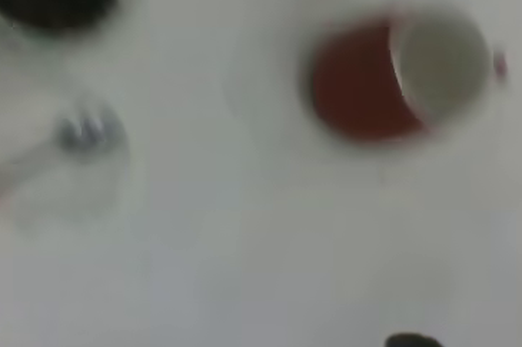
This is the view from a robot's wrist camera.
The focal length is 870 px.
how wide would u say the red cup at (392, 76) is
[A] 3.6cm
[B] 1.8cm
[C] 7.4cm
C
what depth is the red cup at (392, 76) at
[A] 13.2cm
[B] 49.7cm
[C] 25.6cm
B
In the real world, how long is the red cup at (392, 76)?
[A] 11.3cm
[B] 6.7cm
A
